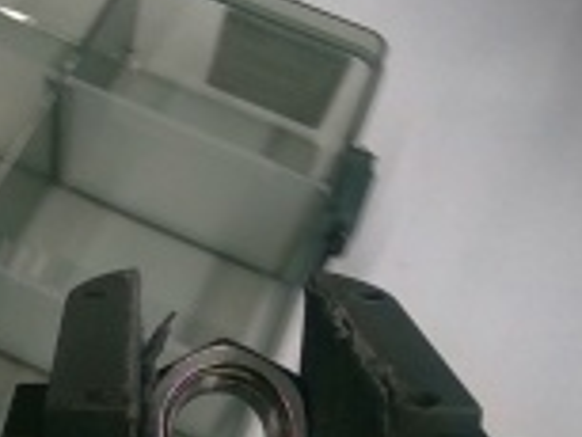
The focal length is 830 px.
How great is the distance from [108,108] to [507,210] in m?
0.12

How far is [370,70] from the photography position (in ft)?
0.68

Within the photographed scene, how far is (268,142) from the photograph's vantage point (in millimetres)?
239

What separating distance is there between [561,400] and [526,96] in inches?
3.95

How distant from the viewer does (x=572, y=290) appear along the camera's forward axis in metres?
0.24

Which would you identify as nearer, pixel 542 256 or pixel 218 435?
pixel 218 435

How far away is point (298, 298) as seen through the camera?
0.21 metres

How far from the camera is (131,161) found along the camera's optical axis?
0.20 meters

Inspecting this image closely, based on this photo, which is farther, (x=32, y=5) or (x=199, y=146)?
(x=32, y=5)

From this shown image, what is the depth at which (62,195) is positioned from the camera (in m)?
0.21

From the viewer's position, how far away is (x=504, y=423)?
21.4cm

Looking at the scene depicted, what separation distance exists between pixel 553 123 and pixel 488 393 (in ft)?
0.32

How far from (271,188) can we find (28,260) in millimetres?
64

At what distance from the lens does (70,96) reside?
0.18 meters

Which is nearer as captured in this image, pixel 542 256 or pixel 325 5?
pixel 542 256

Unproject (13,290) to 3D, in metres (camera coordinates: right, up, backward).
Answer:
(-0.055, -0.014, -0.156)

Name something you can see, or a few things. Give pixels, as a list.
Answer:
- steel nut (222,423)

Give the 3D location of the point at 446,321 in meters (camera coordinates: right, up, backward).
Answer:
(0.040, -0.027, -0.225)
